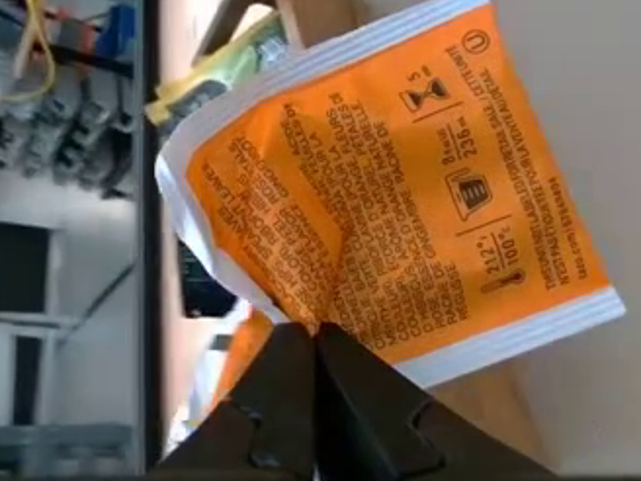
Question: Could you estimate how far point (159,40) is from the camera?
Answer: 61.9 centimetres.

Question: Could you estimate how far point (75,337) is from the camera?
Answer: 409.2 centimetres.

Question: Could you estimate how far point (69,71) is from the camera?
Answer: 282.8 centimetres.

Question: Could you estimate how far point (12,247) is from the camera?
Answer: 449.7 centimetres.

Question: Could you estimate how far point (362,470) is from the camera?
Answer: 7.2 centimetres.

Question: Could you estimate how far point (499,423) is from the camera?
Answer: 19.8 centimetres.

